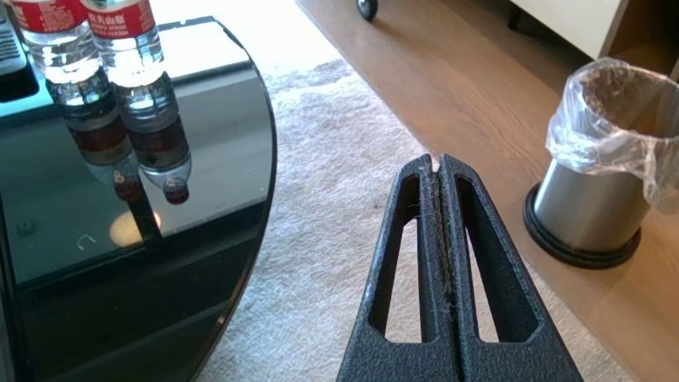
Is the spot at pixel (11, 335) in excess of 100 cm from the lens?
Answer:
no
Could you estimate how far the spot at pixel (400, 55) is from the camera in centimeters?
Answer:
148.4 cm
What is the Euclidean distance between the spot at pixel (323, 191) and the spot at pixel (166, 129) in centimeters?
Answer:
56.9 cm
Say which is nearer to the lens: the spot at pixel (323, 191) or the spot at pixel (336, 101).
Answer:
the spot at pixel (323, 191)
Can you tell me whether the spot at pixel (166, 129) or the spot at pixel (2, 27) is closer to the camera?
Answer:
the spot at pixel (166, 129)
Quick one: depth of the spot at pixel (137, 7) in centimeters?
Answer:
55.4 cm
